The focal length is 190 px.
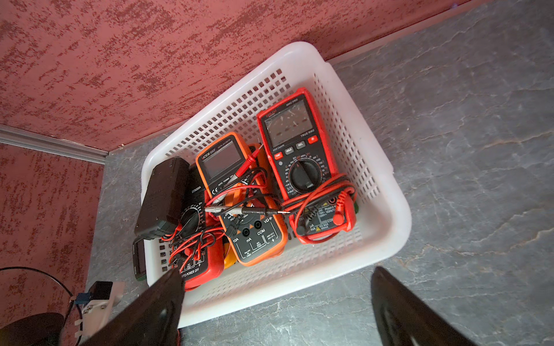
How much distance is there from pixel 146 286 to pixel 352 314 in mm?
435

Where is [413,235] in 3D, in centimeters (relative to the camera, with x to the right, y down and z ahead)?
(18.0, 7.9, 24.9)

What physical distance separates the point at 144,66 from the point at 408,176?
0.469 metres

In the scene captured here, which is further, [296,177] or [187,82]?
[187,82]

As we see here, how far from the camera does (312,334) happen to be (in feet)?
0.908

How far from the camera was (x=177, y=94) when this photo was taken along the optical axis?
0.435 m

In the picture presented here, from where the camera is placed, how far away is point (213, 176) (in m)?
0.286

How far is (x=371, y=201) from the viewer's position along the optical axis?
22.8 centimetres

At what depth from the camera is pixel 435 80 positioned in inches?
10.72

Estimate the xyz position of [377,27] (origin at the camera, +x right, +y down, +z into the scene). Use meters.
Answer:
(0.173, -0.219, 0.322)

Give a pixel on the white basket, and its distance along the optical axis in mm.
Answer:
[398,209], 175 mm

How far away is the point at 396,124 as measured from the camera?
28.3cm

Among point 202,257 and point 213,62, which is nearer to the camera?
point 202,257

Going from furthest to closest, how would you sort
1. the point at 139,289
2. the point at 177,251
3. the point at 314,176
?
the point at 139,289 → the point at 177,251 → the point at 314,176

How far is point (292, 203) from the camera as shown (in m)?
0.227

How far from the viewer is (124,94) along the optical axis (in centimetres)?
42.1

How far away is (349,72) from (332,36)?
0.217 feet

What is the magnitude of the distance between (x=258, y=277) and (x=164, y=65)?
0.375 meters
